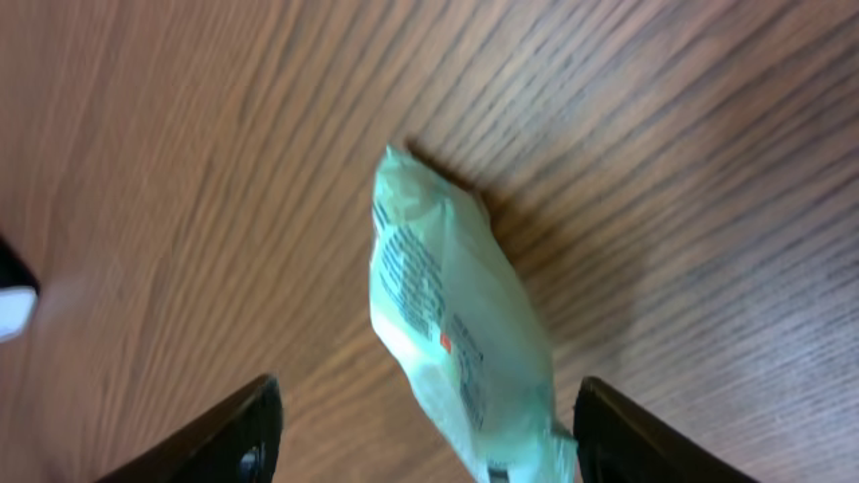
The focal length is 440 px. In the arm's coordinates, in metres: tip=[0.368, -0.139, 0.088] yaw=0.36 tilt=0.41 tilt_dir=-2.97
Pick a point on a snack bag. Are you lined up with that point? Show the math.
Snack bag: at (458, 328)
Going straight down, the gripper lands at: (490, 297)
Error right in the image ≈ -0.007 m
Error up in the image ≈ -0.007 m
Image right, in the arm's axes = (cos(yaw), sin(yaw)) = (cos(0.36), sin(0.36)) = (0.936, 0.352)
Image up, in the arm's axes = (-sin(yaw), cos(yaw)) = (-0.352, 0.936)
Move = error right × image right + error up × image up = -0.007 × (0.936, 0.352) + (-0.007) × (-0.352, 0.936) = (-0.004, -0.009) m
Target = tip + move = (0.368, -0.139) + (-0.004, -0.009) = (0.364, -0.148) m
Length of the move = √((-0.004)² + (-0.009)²) = 0.010 m
Lined up (within 0.02 m)? 0.010 < 0.02, so yes
